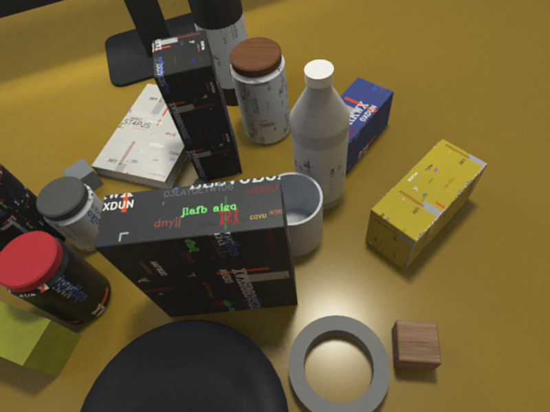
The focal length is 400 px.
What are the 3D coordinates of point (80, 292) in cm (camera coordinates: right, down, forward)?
(-22.9, 10.1, 46.7)

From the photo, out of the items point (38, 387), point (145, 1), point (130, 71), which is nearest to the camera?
point (38, 387)

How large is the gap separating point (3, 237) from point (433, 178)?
1.784ft

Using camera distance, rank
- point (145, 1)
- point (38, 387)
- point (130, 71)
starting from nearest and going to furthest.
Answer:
point (38, 387) < point (145, 1) < point (130, 71)

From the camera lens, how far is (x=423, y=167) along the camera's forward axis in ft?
1.63

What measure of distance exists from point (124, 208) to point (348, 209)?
32.0 centimetres

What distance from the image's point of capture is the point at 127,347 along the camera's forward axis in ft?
1.55

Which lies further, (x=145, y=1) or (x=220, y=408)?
(x=145, y=1)

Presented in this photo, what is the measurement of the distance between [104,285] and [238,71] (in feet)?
1.09

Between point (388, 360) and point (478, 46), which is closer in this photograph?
point (388, 360)

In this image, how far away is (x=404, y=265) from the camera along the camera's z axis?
502 millimetres

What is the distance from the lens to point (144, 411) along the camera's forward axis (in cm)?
45.0

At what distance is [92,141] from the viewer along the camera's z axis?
0.69m

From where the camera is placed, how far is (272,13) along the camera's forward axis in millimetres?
845

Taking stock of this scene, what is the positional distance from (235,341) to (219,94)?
0.30 m

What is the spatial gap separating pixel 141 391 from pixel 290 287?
8.37 inches

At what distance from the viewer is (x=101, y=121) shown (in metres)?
0.72

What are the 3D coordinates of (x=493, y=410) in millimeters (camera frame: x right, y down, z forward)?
(230, 216, 419)

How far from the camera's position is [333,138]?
17.66 inches

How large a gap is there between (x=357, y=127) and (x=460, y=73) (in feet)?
0.91

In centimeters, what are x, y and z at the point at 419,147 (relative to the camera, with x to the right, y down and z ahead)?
(22.4, -9.1, 61.4)

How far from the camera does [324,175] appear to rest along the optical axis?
0.50 metres
